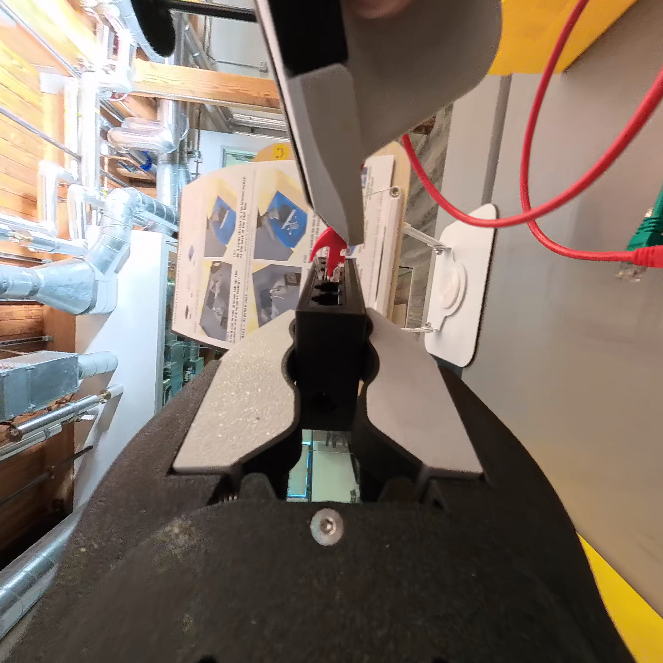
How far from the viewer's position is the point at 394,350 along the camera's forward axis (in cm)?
10.0

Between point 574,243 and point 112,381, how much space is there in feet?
11.147

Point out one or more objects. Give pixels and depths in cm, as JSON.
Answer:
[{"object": "green plug", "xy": [649, 233], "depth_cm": 17.0}, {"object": "black switch", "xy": [332, 344], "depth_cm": 9.5}]

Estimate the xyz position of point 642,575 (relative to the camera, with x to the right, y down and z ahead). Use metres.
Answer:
(0.194, 0.153, 0.174)

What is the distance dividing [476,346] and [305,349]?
0.345 meters

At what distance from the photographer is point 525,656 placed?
37mm

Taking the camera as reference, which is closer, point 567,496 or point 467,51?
point 467,51

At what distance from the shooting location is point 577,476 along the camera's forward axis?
0.220 meters

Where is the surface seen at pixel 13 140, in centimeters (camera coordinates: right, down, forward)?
(-252.2, -151.9, 220.7)

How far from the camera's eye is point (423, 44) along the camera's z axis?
7.0 centimetres

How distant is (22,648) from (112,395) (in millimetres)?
3209

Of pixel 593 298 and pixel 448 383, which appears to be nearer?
pixel 448 383

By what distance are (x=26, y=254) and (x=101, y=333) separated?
0.845m

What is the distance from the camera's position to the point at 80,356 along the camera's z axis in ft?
7.553

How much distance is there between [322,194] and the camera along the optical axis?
9.1 centimetres

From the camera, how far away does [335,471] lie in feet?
15.155

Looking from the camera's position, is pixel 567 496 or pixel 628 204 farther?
pixel 567 496

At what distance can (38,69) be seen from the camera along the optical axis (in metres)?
2.327
